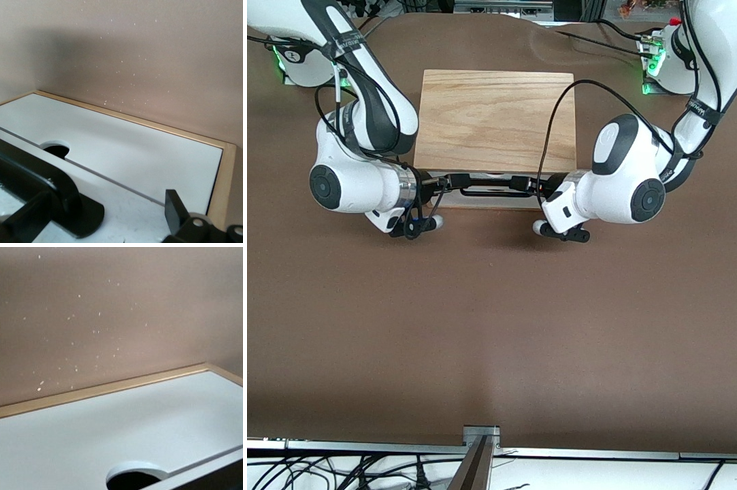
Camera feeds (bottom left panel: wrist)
<question>Work out how far the spot at column 4, row 442 is from the camera's viewpoint. Use a full sentence.</question>
<answer>From the viewpoint of this photo, the spot at column 4, row 442 is 24.3 cm away.</answer>
<question>How far from the camera would you say the spot at column 114, row 389 is? Use a full sentence.</question>
<answer>The distance between the lens and the spot at column 114, row 389 is 32.0 cm.</answer>
<question>Compare the depth of the spot at column 182, row 376 and the spot at column 15, row 356; which is closer to the camera? Use a full sentence.</question>
<answer>Comparing how far the spot at column 182, row 376 and the spot at column 15, row 356 are from the camera, the nearer is the spot at column 15, row 356.</answer>
